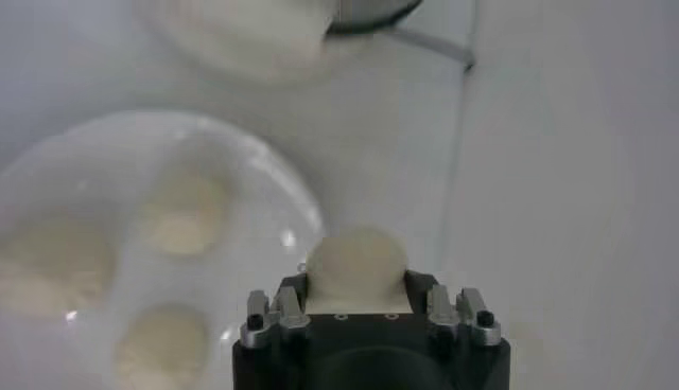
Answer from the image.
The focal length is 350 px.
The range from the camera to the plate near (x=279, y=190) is 37.4 cm.
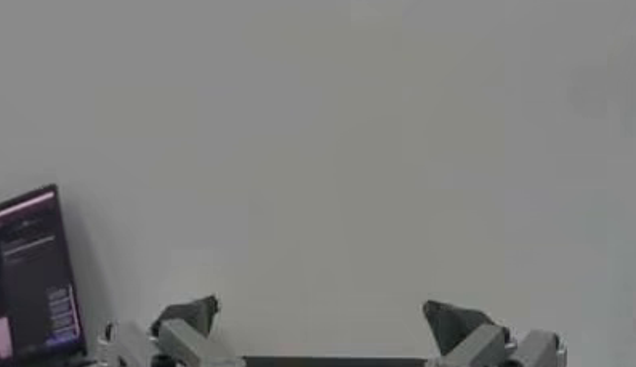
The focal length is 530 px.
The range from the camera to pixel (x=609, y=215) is 62.2 cm.
